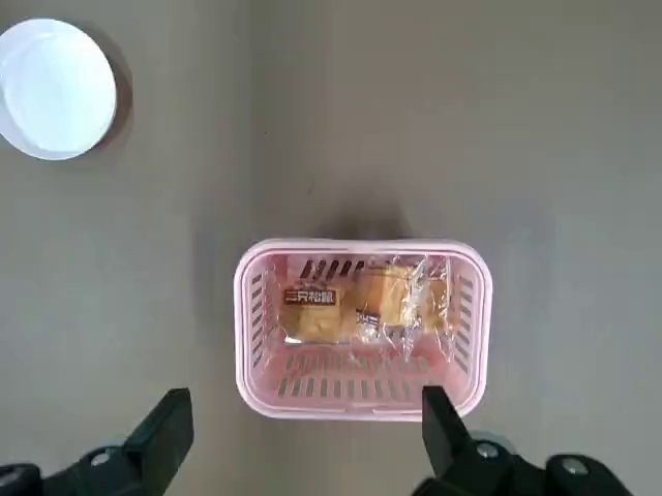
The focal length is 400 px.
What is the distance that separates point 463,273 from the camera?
451 millimetres

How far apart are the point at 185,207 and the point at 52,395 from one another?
14.47 inches

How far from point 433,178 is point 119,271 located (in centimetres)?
47.6

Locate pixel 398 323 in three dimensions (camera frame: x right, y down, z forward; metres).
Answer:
(0.076, 0.085, 0.460)

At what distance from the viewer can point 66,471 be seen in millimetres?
94

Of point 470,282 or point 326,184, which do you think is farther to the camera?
point 326,184

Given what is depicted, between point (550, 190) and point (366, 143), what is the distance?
264mm

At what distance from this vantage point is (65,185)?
57.7 centimetres

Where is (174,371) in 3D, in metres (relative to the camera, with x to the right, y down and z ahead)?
(-0.241, 0.185, 0.607)

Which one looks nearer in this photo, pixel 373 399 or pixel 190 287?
pixel 373 399

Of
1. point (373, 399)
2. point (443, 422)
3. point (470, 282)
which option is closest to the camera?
point (443, 422)

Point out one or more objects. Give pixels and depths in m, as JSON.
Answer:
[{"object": "pink basket", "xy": [362, 389], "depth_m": 0.498}]

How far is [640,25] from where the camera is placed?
0.52 m

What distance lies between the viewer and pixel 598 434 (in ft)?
1.95

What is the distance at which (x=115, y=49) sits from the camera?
0.55 m

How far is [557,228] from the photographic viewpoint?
559mm

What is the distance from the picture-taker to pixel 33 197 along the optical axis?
58.1 cm

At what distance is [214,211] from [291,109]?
0.591 ft
